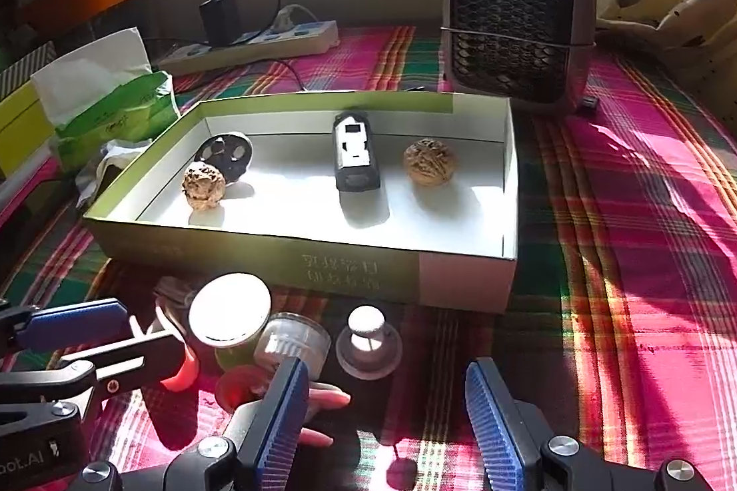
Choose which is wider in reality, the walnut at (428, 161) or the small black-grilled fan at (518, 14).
the small black-grilled fan
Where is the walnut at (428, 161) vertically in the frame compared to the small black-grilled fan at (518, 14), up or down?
down
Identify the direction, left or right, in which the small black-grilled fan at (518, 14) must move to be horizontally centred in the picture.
left
